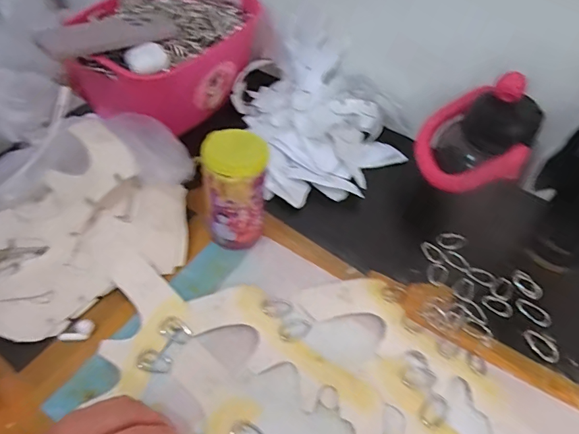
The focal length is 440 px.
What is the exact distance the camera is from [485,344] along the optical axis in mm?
465

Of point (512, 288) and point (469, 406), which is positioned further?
point (512, 288)

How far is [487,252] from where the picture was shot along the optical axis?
59.6cm

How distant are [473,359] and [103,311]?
37.8 cm

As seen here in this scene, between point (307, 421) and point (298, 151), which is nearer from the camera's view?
point (307, 421)

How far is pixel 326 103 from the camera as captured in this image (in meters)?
0.625

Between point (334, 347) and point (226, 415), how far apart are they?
0.398ft

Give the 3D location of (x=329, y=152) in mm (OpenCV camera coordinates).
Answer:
(53, -87, 600)

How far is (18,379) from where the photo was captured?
40.8 centimetres

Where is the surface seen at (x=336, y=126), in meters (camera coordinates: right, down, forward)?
(0.065, -0.125, 0.615)

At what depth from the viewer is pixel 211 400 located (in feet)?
1.332

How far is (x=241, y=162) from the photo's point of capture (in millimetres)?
431

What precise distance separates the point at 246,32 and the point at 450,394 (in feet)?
1.701

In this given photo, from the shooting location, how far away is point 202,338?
1.450 ft

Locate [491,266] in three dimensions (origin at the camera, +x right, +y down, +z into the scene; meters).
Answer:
(0.262, 0.064, 0.594)

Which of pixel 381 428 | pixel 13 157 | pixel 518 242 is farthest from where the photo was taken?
pixel 518 242

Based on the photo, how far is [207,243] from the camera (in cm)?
51.9

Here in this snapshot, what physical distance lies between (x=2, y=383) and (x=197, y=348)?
0.592 ft

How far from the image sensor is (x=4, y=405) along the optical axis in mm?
392

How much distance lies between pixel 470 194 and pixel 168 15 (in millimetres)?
476

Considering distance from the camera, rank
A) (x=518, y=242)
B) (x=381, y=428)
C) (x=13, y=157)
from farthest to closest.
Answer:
(x=518, y=242) → (x=13, y=157) → (x=381, y=428)

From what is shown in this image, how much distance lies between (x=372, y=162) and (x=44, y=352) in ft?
1.482
